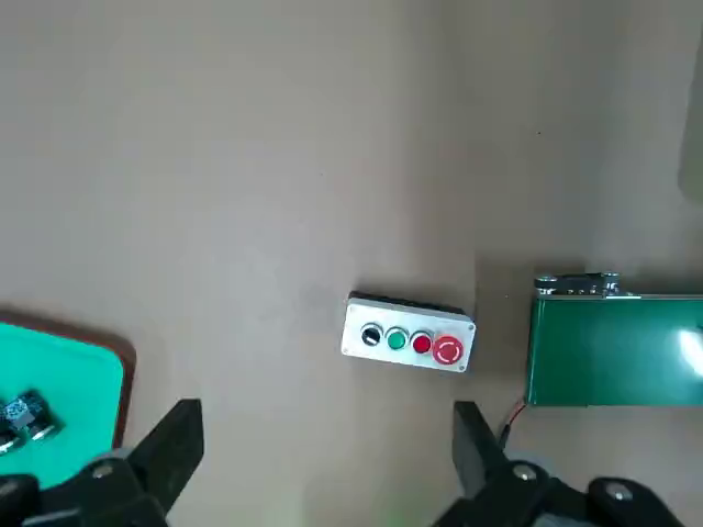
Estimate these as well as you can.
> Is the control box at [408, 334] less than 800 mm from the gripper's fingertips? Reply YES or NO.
YES.
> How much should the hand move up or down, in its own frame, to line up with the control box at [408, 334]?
Down by 84 mm.
